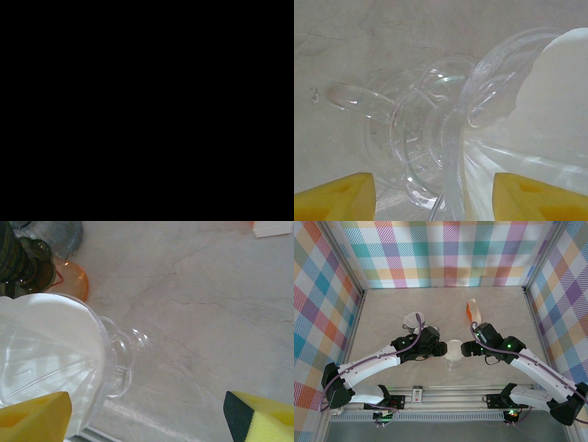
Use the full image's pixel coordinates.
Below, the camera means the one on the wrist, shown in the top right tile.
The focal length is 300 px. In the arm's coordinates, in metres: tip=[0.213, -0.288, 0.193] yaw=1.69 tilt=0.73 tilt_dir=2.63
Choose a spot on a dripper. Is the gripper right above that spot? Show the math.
Dripper: pixel (422, 136)
Going straight down, the gripper lands at: (333, 141)
Gap right in the image: about 0.080 m
Gap up in the image: about 0.002 m
Image right, in the arm's axes = (cos(yaw), sin(yaw)) = (cos(1.69), sin(1.69)) = (-0.119, 0.993)
Image up, in the arm's axes = (-sin(yaw), cos(yaw)) = (-0.993, -0.119)
Move = gap right * image right + gap up * image up = 0.080 * (-0.119, 0.993) + 0.002 * (-0.993, -0.119) = (-0.012, 0.079) m
Target = tip + move = (0.213, -0.288) + (-0.012, 0.079) = (0.201, -0.209) m
Length of the move = sqrt((-0.012)^2 + 0.079^2) = 0.080 m
Lined up (within 0.02 m)? 0.080 >= 0.02, so no
